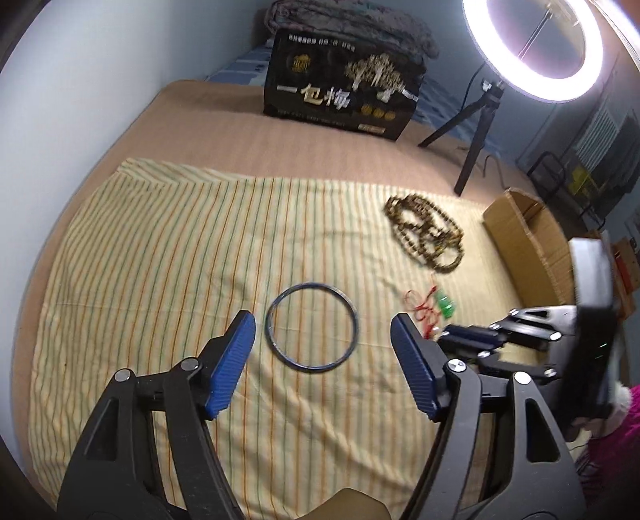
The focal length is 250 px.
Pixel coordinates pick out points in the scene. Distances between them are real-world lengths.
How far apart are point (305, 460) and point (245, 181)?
0.833 ft

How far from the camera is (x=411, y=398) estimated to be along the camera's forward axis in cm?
16.2

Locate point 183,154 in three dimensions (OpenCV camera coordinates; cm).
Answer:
(-16.8, -11.9, 25.1)

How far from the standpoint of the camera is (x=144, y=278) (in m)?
0.16

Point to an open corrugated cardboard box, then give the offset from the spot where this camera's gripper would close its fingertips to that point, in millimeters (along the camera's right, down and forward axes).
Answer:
(527, 244), offset (255, -45, 93)

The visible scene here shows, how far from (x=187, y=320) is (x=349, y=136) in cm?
33.7

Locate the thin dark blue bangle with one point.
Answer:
(312,328)

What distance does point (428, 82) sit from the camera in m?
1.01

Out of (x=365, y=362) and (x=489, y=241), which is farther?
(x=489, y=241)

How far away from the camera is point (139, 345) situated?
135 mm

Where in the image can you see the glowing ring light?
(534,43)

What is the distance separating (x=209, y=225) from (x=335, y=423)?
192mm

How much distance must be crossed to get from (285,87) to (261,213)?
0.22 m

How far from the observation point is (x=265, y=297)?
0.18 m

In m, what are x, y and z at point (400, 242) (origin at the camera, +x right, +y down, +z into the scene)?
(0.083, -0.011, 0.249)

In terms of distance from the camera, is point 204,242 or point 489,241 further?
point 489,241

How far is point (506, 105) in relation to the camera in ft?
4.04

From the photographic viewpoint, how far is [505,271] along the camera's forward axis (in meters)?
0.27

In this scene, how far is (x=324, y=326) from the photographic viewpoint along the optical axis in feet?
0.60

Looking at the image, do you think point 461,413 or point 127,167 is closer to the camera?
point 461,413
